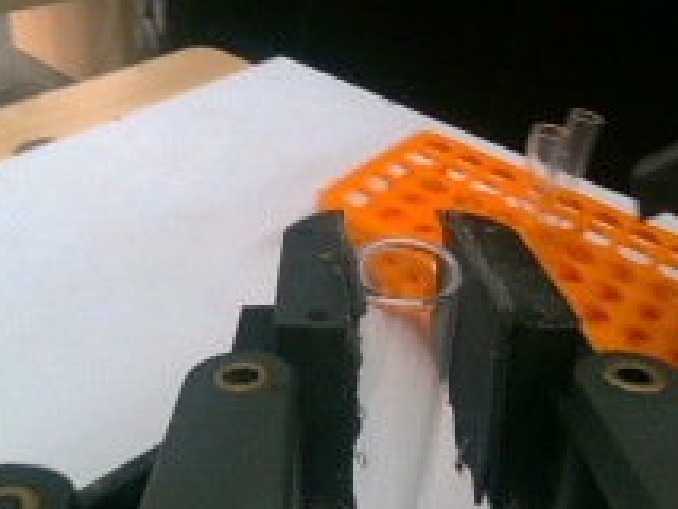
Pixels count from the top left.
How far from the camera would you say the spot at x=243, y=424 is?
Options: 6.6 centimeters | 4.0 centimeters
6.6 centimeters
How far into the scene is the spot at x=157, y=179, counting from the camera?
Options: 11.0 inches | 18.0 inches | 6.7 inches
18.0 inches
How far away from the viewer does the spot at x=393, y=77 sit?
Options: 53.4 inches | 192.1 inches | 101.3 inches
53.4 inches
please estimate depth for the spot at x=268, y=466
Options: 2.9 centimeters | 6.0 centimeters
6.0 centimeters
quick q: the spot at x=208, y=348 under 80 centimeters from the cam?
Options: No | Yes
Yes
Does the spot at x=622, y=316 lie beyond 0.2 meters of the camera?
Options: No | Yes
Yes
